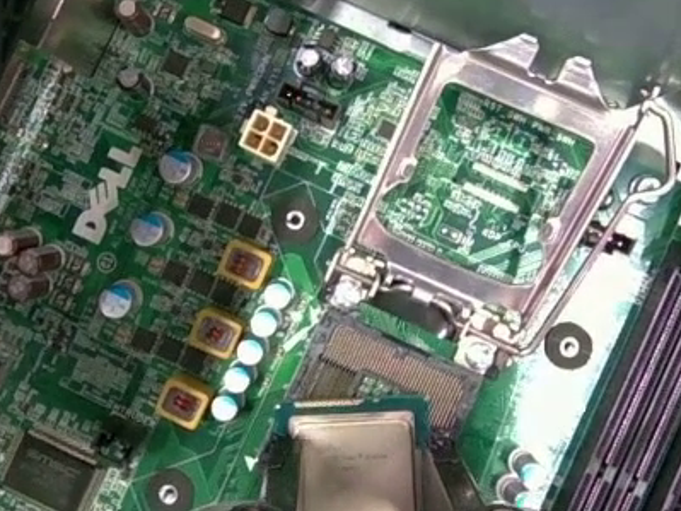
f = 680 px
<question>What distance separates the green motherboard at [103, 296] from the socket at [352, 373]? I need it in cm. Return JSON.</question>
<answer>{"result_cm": 6.4}</answer>
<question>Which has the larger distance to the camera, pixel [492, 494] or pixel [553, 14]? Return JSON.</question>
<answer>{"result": "pixel [492, 494]"}</answer>
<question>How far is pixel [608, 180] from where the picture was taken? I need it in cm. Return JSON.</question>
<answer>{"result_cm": 14.6}</answer>
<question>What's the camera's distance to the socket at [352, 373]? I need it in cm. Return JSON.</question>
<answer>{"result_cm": 17.1}</answer>
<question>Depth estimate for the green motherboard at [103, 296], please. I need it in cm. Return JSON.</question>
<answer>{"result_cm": 16.3}</answer>
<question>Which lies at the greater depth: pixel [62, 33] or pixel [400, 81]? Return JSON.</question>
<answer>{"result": "pixel [400, 81]"}</answer>
